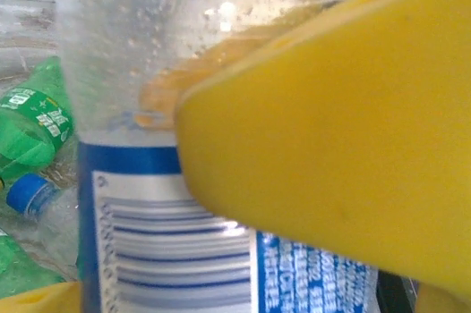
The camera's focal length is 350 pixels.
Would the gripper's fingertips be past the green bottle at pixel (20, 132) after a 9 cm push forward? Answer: No
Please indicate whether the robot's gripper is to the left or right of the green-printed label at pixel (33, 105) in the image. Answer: right
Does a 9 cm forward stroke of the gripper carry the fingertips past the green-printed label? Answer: No
